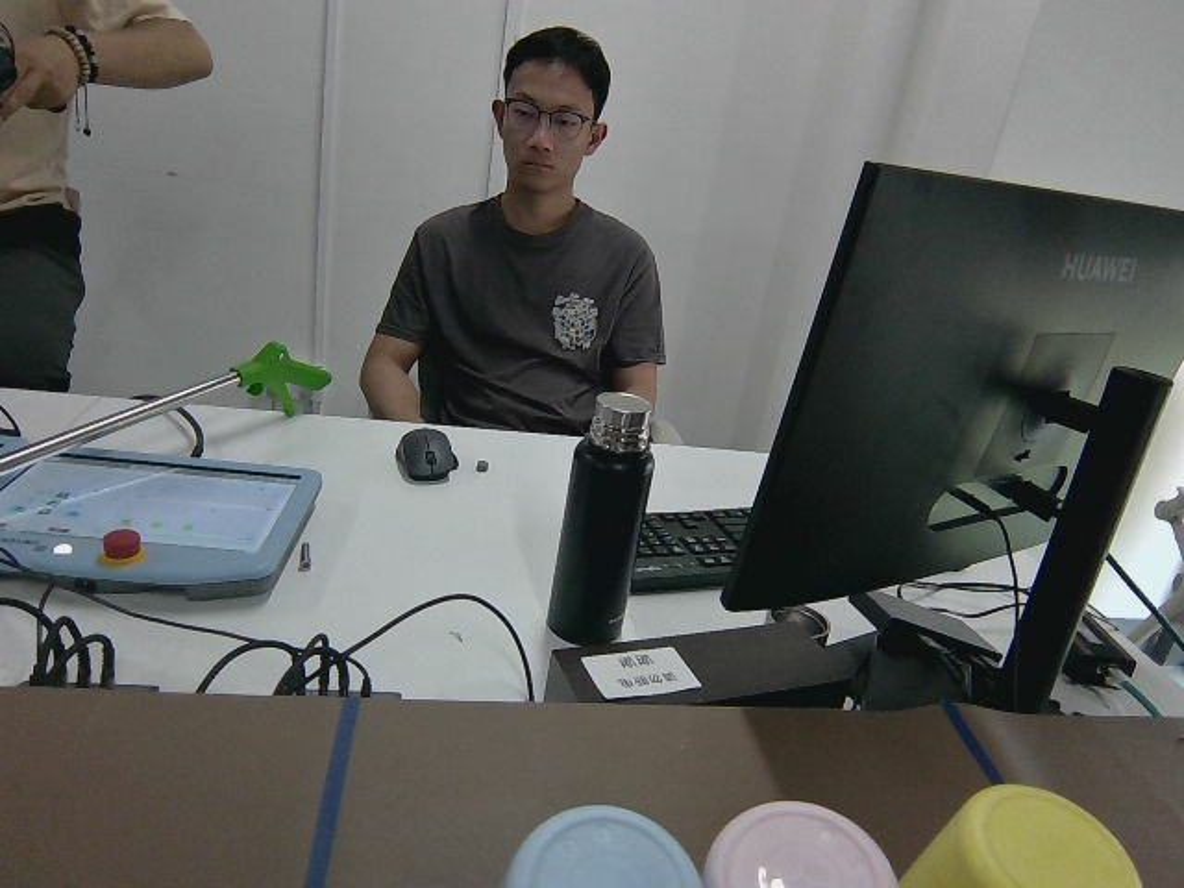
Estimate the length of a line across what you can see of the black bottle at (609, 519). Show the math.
True size ≈ 6.4 cm
Endpoints: (565, 512), (638, 525)
Apparent size = √((638 - 565)² + (525 - 512)²) = 74 px
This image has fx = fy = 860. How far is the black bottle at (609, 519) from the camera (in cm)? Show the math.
Depth = focal length · true size / apparent size = 860 · 6.4 / 74 = 74.4 cm
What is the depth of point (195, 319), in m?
2.262
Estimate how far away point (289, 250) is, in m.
2.232
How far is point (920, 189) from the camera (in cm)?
50.0
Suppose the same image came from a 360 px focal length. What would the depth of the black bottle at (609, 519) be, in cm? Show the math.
Depth = focal length · true size / apparent size = 360 · 6.4 / 74 = 31.1 cm
